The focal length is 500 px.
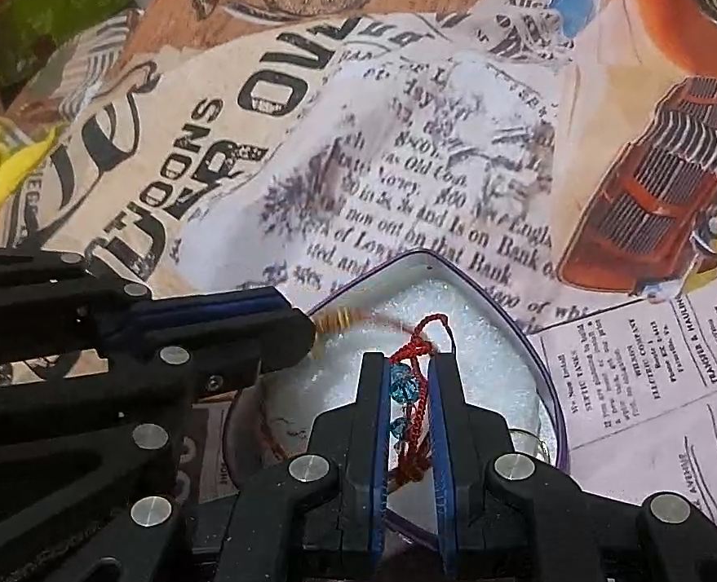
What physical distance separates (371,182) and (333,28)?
11.4cm

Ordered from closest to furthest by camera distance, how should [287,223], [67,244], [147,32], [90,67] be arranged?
[287,223], [67,244], [147,32], [90,67]

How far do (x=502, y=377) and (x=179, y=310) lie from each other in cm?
9.4

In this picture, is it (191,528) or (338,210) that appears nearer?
(191,528)

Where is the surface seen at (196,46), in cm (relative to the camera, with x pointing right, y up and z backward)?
(-14.7, 21.0, -39.0)

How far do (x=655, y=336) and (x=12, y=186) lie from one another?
0.594m

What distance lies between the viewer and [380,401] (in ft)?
0.345

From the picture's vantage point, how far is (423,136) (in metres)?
0.218

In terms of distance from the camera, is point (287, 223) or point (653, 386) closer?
point (653, 386)

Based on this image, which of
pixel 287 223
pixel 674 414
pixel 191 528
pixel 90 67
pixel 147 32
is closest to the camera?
pixel 191 528

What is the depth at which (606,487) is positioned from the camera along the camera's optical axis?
0.436 ft

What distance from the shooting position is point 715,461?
0.123 m

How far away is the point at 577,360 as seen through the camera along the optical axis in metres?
0.162

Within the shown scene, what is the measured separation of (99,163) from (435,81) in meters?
0.208

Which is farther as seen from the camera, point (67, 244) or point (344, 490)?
point (67, 244)

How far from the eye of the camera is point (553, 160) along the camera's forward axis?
7.78 inches

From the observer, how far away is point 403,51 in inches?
9.42

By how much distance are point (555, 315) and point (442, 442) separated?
10.2 centimetres

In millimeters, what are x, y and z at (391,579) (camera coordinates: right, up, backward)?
(8, -88, -135)

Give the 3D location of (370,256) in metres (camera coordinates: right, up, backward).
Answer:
(0.005, 0.014, -0.201)

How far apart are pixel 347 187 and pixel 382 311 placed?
0.229 feet

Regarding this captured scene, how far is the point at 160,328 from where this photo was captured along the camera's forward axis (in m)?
0.125

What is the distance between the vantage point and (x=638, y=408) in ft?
0.472
